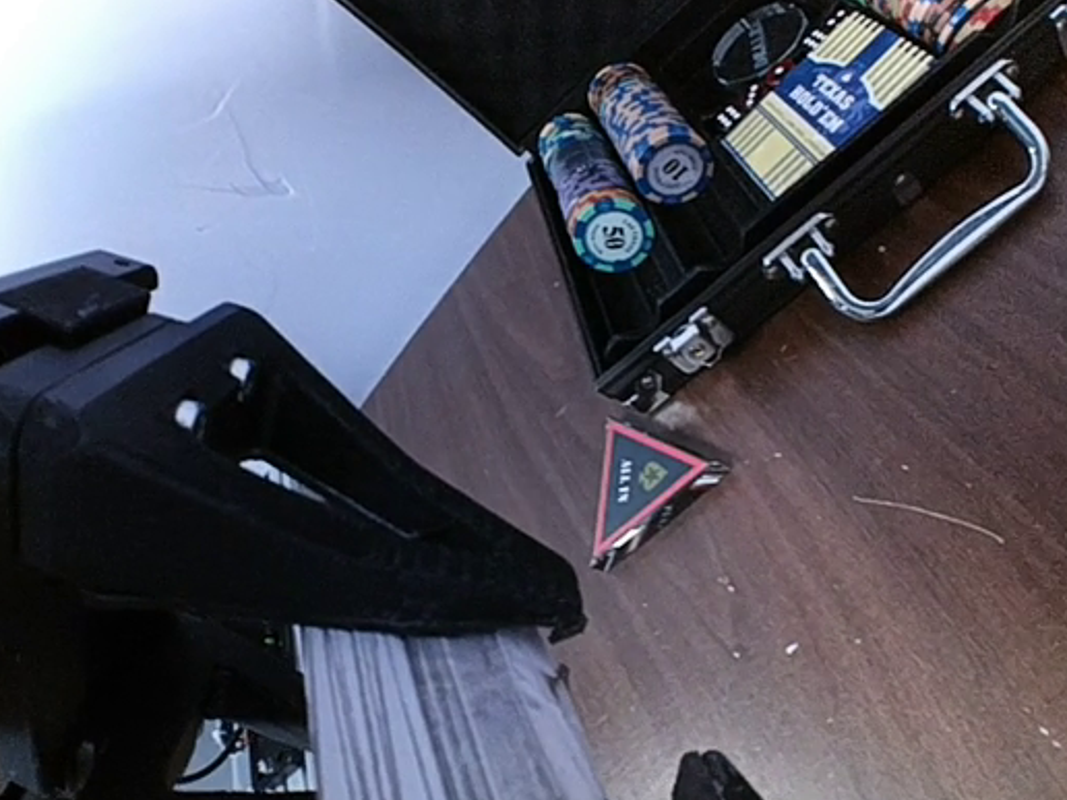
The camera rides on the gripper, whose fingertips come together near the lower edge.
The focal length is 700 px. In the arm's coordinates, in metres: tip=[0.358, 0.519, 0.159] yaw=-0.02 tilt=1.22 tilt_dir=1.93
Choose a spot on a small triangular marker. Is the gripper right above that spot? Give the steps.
Small triangular marker: at (654, 484)
Where the gripper would land: (877, 793)
Offset right in the picture ≈ -0.059 m
Offset up in the picture ≈ 0.132 m
Picture right, in the arm's axes = (cos(yaw), sin(yaw)) = (cos(-0.02), sin(-0.02)) = (1.000, -0.020)
Picture up, in the arm's axes = (-sin(yaw), cos(yaw)) = (0.020, 1.000)
Move = offset right * picture right + offset up * picture up = -0.059 * (1.000, -0.020) + 0.132 * (0.020, 1.000) = (-0.056, 0.133) m
Goal = tip + move = (0.358, 0.519) + (-0.056, 0.133) = (0.302, 0.652) m
Length of the move = sqrt((-0.056)^2 + 0.133^2) = 0.144 m
Lined up (within 0.02 m)? 0.144 >= 0.02, so no
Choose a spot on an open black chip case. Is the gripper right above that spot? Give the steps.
Open black chip case: at (830, 149)
Where the gripper would land: (877, 793)
Offset right in the picture ≈ 0.065 m, ignoring height (the point only appears left of the landing spot because of the viewpoint)
Offset up in the picture ≈ 0.217 m
Picture right, in the arm's axes = (cos(yaw), sin(yaw)) = (cos(-0.02), sin(-0.02)) = (1.000, -0.020)
Picture up, in the arm's axes = (-sin(yaw), cos(yaw)) = (0.020, 1.000)
Move = offset right * picture right + offset up * picture up = 0.065 * (1.000, -0.020) + 0.217 * (0.020, 1.000) = (0.069, 0.216) m
Goal = tip + move = (0.358, 0.519) + (0.069, 0.216) = (0.427, 0.735) m
Length of the move = sqrt(0.069^2 + 0.216^2) = 0.227 m
Lined up (within 0.02 m)? 0.227 >= 0.02, so no
